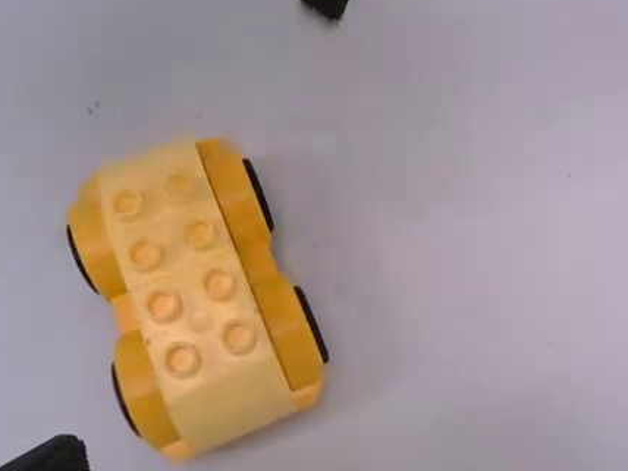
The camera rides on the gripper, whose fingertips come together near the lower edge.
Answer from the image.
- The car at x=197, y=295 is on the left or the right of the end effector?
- Left.
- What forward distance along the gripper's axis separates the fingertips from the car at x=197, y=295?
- About 67 millimeters.
